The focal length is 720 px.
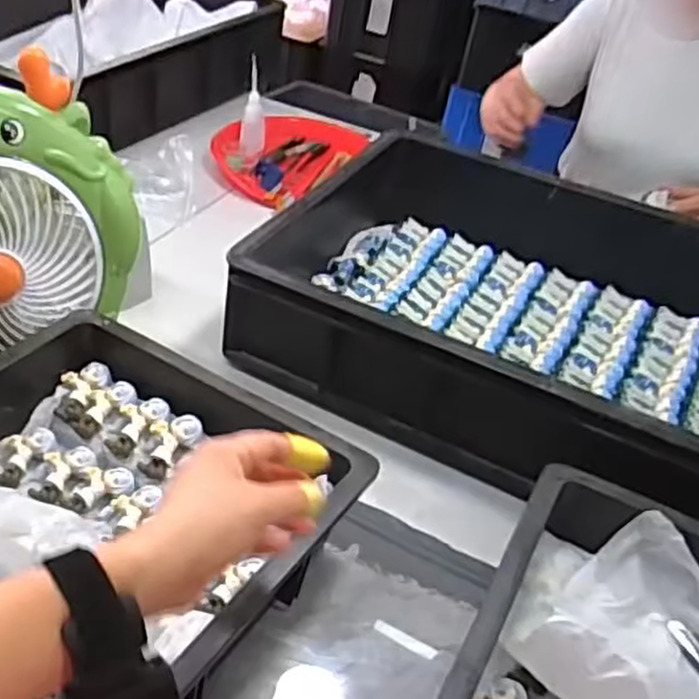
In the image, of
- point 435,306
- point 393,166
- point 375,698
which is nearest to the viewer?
point 375,698

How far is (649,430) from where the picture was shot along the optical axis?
601 millimetres

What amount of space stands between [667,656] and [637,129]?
3.008 feet

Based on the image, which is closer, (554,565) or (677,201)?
(554,565)

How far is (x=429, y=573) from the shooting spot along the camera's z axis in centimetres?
61.3

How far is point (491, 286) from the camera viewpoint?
911 mm

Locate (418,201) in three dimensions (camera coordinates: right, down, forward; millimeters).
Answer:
(75, -171, 982)

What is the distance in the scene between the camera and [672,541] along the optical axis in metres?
0.55

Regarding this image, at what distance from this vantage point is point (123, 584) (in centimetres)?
29.0

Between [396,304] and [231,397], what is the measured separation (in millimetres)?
295

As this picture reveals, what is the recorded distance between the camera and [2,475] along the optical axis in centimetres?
55.9

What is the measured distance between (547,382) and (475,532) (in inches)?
5.39

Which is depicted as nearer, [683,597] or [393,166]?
[683,597]

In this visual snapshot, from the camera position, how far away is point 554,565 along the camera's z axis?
1.891ft

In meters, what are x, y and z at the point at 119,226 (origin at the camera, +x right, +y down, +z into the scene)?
(-0.202, -0.103, 0.636)

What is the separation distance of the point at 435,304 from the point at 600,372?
0.613ft

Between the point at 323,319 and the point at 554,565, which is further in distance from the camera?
the point at 323,319

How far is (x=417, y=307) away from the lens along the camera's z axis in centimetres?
85.9

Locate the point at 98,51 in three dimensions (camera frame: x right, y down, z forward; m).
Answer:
(-0.440, -0.497, 1.312)

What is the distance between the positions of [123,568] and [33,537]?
25.4cm

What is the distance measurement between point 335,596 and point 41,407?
304mm

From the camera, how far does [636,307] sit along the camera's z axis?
2.967ft

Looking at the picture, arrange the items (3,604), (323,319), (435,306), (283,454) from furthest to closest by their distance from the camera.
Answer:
1. (435,306)
2. (323,319)
3. (283,454)
4. (3,604)
